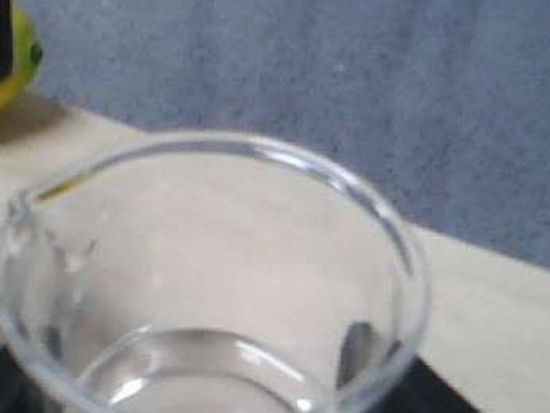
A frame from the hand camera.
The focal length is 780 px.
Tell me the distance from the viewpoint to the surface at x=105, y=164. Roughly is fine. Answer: About 109 mm.
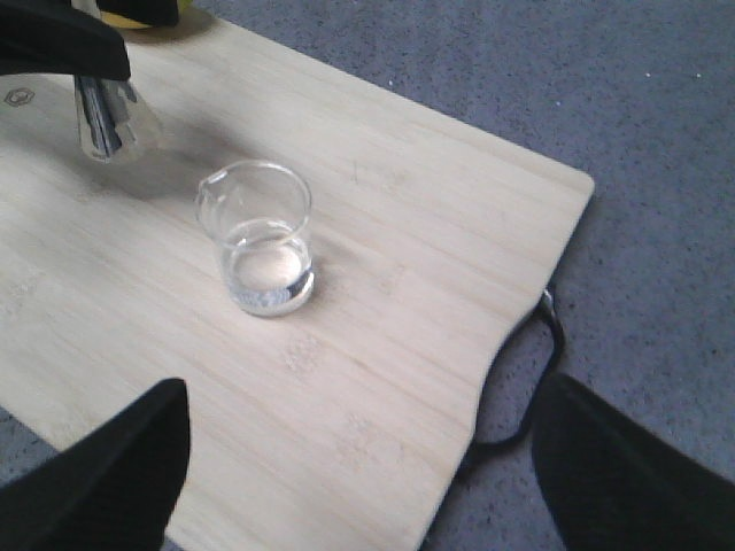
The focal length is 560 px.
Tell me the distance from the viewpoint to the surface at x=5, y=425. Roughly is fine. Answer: About 253 mm.
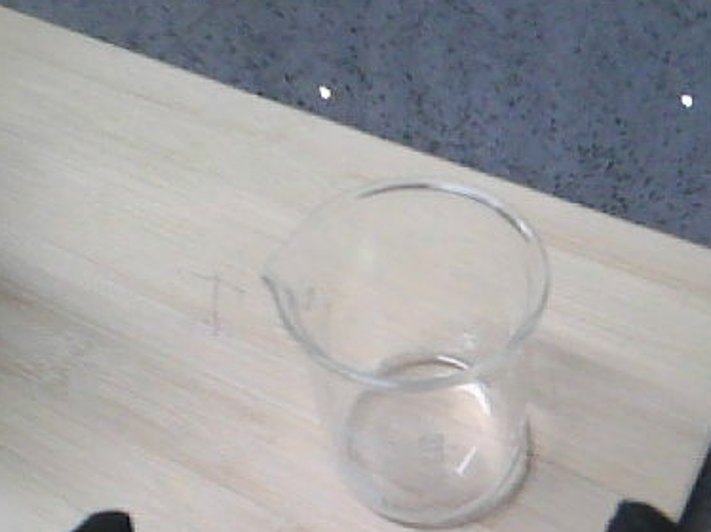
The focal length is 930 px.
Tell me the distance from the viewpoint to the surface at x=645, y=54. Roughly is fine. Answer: About 324 mm.
